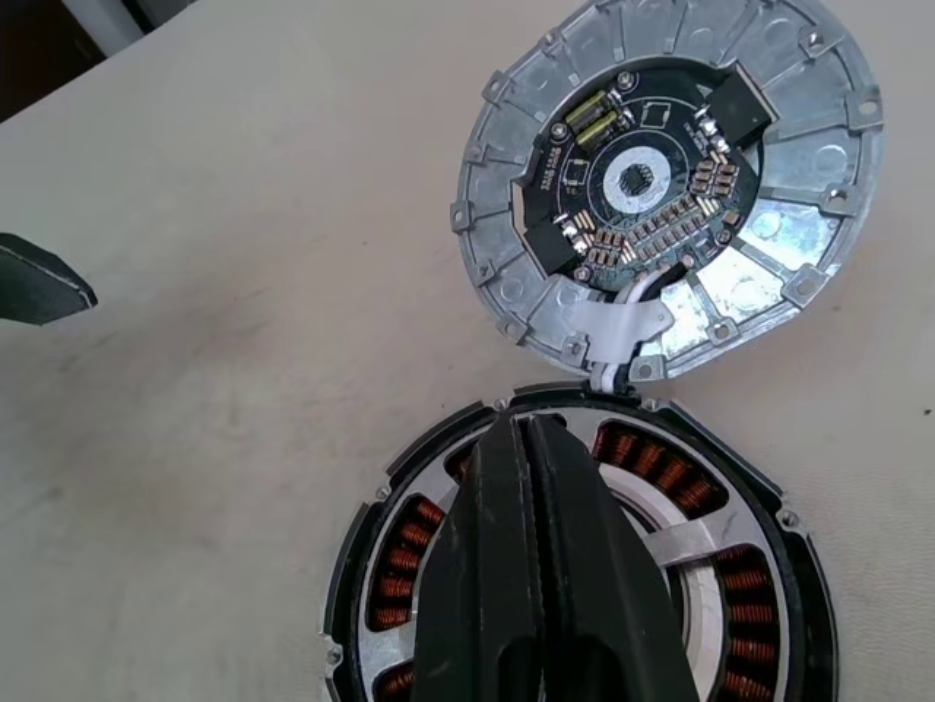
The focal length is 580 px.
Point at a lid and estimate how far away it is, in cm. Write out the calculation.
Position in the image: (669, 167)
Endpoints: (458, 195), (871, 195)
Apparent size = 871 − 458 = 413 px
True size ≈ 8.7 cm
Depth = focal length × true size ÷ apparent size = 580 × 8.7 ÷ 413 = 12.2 cm
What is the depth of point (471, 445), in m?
0.123
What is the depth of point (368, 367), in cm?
18.8
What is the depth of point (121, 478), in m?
0.195
